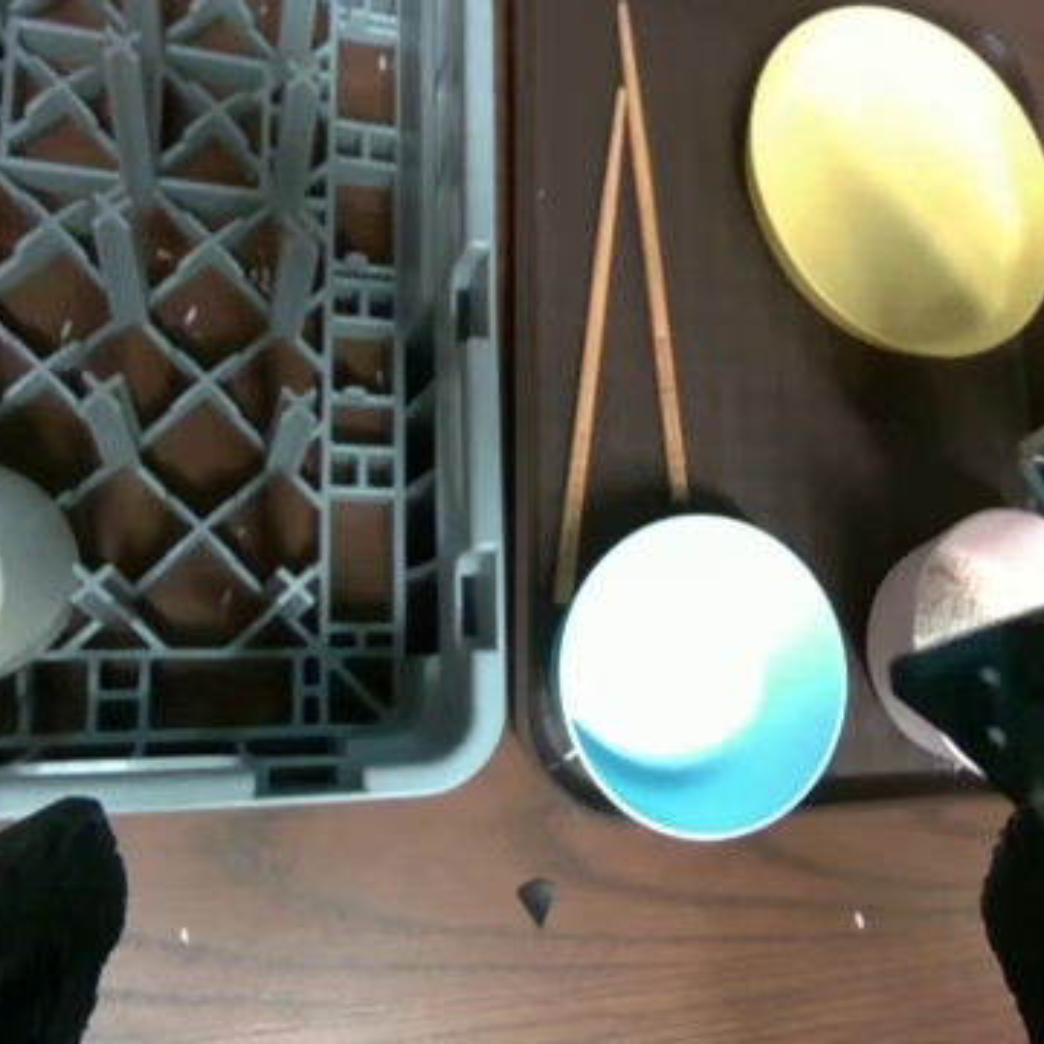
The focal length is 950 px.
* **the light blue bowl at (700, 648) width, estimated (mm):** 113
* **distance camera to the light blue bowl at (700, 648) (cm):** 39.3
